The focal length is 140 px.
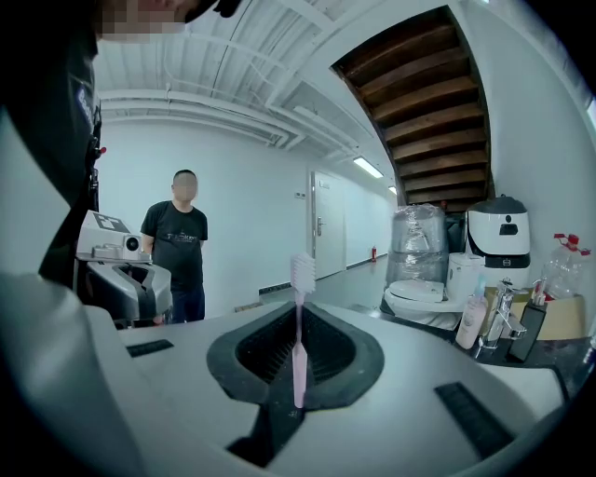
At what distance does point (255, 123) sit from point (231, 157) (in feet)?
1.796

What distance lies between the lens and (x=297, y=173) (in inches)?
87.82

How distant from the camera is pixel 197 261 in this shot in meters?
0.889

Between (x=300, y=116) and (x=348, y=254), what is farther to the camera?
(x=348, y=254)

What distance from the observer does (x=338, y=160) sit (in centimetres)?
254.8

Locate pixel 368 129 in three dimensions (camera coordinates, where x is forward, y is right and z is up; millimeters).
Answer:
(1597, 980, 1530)

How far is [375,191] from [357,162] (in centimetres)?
172.5

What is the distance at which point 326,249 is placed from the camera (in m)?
2.613

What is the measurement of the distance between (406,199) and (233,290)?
2755mm

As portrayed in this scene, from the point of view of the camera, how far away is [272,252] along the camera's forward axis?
2.011m

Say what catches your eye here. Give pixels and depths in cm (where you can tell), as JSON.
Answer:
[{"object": "ceiling strip light", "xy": [368, 167], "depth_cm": 256.5}, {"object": "toothbrush", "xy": [298, 359]}]

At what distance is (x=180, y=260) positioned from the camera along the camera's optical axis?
769 mm

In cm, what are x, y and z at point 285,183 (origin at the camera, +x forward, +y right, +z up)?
(210.8, -21.8, 85.0)

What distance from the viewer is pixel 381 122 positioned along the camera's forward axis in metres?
1.168

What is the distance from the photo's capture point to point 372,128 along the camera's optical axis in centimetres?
154.7

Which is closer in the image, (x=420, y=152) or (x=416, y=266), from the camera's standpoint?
(x=416, y=266)

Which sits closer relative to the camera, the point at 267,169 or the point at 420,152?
the point at 420,152

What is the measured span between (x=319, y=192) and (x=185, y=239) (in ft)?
7.297
